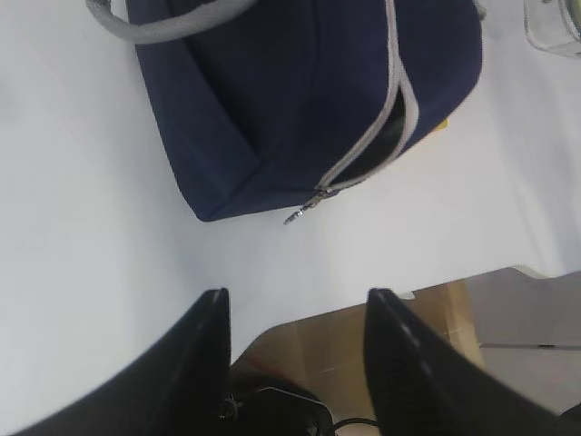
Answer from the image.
* **horizontal and vertical TCP correction for the grey strap (mm):** 48 to the left / 80 up
* **the grey strap distance along gripper axis (mm):** 167
* **tool tip to the bag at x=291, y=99 (mm):** 148
